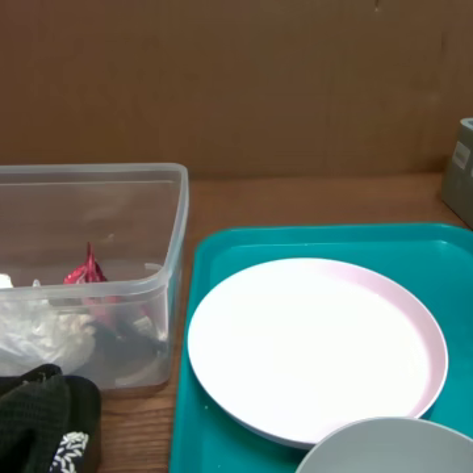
[request] The white tissue wad at (5, 337) sideways from the fingers: how far?
A: 15 centimetres left
B: 15 centimetres right
[reply] A
[request] For alignment with the plate at (318, 352), would you move the gripper left or right?
A: left
B: right
[reply] B
[request] Looking down the gripper's axis, how far ahead of the tips is the plate at (318, 352)?
A: 18 centimetres
B: 8 centimetres
[reply] A
[request] How much more forward travel do the fingers need to be level with the white tissue wad at (5, 337)?
A: 21 centimetres
B: 12 centimetres
[reply] B
